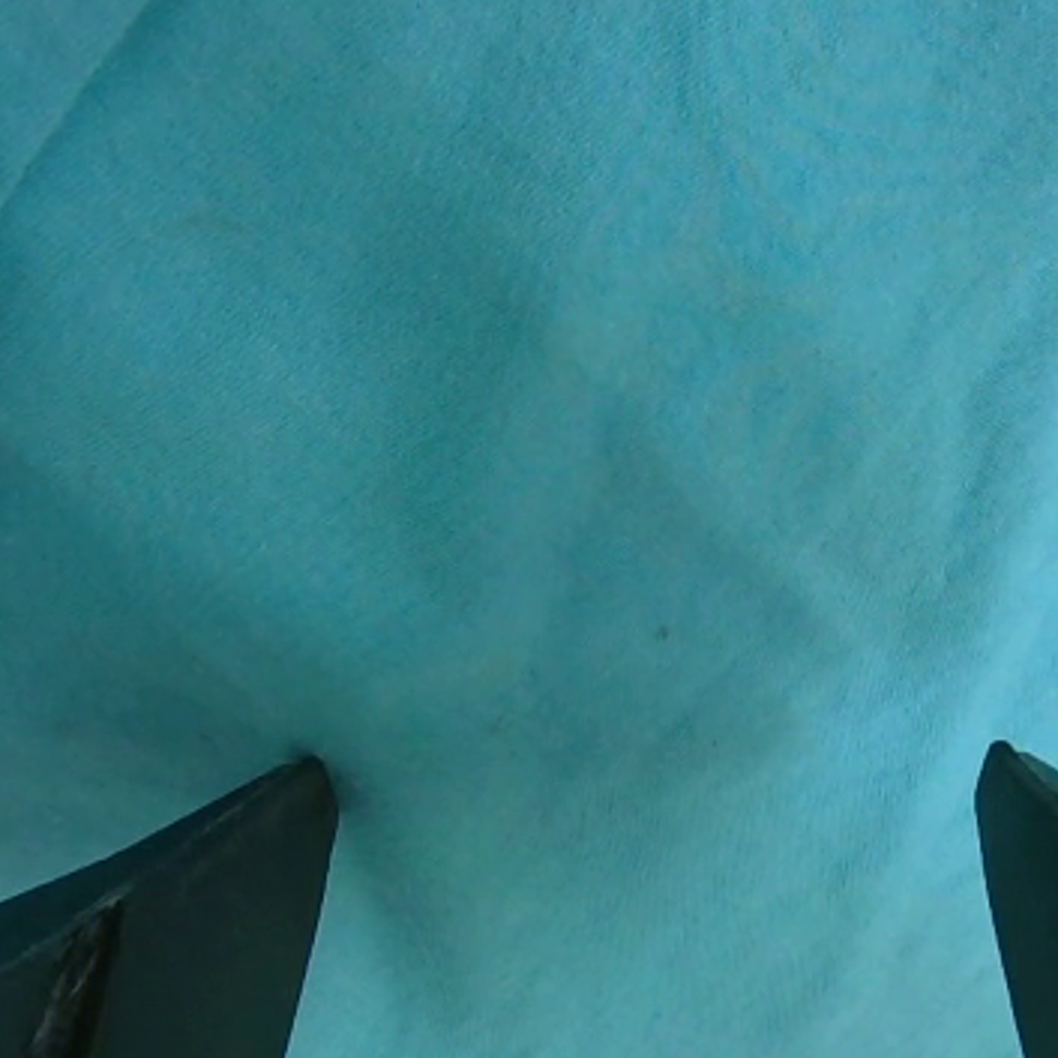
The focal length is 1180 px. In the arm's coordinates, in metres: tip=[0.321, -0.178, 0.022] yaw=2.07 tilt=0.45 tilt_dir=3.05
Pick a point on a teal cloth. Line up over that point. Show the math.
Teal cloth: at (630, 385)
Where the gripper would land: (620, 726)
Offset right in the image ≈ 0.002 m
Offset up in the image ≈ 0.048 m
Image right, in the arm's axes = (cos(yaw), sin(yaw)) = (cos(2.07), sin(2.07)) = (-0.479, 0.878)
Image up, in the arm's axes = (-sin(yaw), cos(yaw)) = (-0.878, -0.479)
Move = offset right × image right + offset up × image up = 0.002 × (-0.479, 0.878) + 0.048 × (-0.878, -0.479) = (-0.043, -0.021) m
Target = tip + move = (0.321, -0.178) + (-0.043, -0.021) = (0.278, -0.199) m
Distance to move = √((-0.043)² + (-0.021)²) = 0.048 m
Lined up already (within 0.02 m)? 0.048 ≥ 0.02, so no
